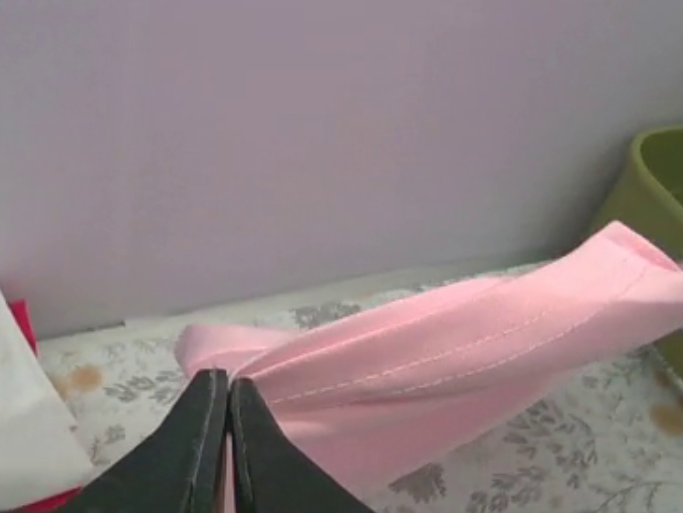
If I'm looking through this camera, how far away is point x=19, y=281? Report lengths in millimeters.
Approximately 626 mm
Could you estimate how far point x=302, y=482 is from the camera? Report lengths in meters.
Approximately 0.088 m
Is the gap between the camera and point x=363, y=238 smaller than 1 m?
Yes
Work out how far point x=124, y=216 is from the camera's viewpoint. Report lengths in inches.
Approximately 24.8 in
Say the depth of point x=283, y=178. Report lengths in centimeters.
Approximately 68.8 cm
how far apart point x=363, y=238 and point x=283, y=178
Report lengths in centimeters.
Approximately 15.6 cm
